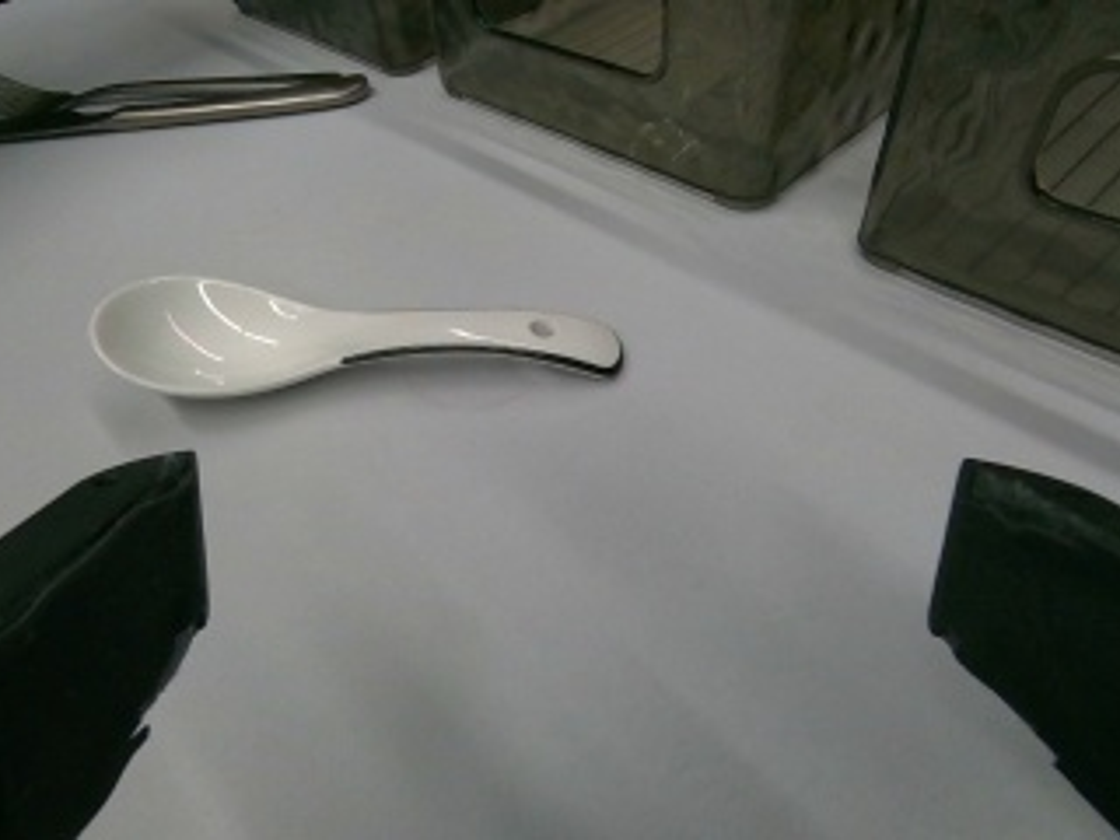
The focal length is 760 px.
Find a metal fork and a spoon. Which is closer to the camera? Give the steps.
Metal fork: pixel (19, 99), depth ≈ 35.4 cm
Spoon: pixel (197, 337), depth ≈ 20.4 cm
Depths: 20.4 < 35.4
Answer: spoon
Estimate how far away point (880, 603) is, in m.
0.137
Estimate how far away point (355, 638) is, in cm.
15.0
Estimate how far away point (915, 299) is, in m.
0.186
